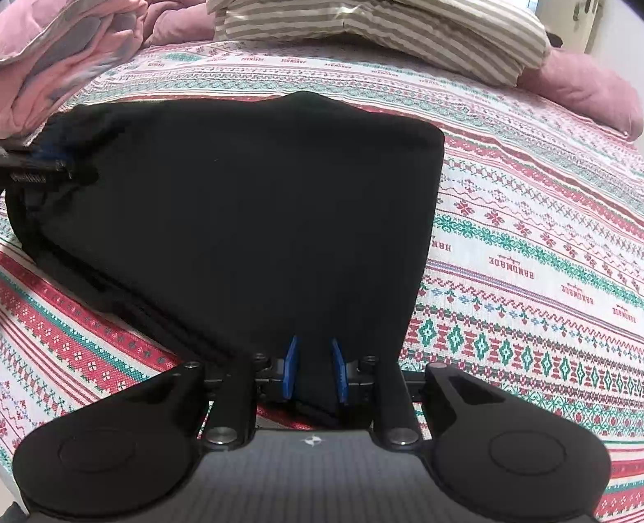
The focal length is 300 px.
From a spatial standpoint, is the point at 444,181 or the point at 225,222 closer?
the point at 225,222

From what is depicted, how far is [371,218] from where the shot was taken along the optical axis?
0.612ft

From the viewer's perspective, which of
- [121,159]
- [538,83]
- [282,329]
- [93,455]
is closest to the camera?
[93,455]

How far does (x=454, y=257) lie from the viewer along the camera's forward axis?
0.20 meters

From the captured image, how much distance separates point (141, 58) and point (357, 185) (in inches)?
27.25

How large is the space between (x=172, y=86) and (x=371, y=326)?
451 mm

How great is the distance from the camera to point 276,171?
0.21 meters

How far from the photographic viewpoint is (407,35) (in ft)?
1.21

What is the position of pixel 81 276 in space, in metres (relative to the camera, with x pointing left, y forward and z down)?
(0.174, 0.171, 0.009)

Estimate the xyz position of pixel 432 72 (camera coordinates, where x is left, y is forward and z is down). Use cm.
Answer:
(-18.3, 40.7, -31.0)

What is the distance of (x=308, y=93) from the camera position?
28.2 centimetres

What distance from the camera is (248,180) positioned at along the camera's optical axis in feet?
0.65

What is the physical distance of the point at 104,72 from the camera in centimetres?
46.7

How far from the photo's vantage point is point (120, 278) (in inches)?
6.55

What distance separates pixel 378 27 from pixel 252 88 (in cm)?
22.5

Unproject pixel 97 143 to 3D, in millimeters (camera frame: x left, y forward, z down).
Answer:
(224, 229, -123)

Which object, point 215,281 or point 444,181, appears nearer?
point 215,281

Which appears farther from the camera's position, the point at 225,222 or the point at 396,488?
the point at 225,222

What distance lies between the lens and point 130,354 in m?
0.15

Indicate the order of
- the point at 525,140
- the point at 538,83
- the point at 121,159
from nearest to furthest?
the point at 121,159 < the point at 525,140 < the point at 538,83

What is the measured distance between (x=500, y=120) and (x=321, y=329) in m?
0.38

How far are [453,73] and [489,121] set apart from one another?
16.9cm

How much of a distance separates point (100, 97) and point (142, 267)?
481 mm
